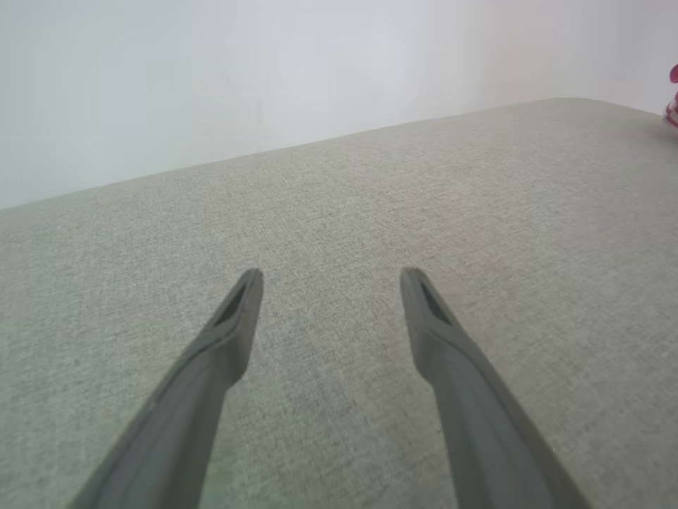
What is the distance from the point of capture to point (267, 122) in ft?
1.616

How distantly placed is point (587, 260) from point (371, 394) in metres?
0.135

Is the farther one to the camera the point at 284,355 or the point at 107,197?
the point at 107,197

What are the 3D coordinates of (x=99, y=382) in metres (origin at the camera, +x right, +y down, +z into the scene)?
(-0.085, 0.045, 0.115)

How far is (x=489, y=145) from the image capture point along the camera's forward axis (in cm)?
30.1

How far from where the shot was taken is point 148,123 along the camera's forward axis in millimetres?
425

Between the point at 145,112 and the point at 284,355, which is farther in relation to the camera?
the point at 145,112

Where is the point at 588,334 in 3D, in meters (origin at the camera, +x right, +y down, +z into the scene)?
(0.101, 0.032, 0.137)

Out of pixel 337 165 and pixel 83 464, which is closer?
pixel 83 464

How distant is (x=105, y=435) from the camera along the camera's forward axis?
0.331ft

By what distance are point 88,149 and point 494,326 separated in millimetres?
483

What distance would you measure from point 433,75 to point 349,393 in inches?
23.42

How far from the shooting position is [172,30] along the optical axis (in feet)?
1.291

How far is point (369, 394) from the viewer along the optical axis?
116mm

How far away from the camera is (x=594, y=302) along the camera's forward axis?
0.151 metres

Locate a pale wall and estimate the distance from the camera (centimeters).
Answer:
(228, 85), 44.7 centimeters

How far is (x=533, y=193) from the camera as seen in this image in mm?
227

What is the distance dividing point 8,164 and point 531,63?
2.757 ft
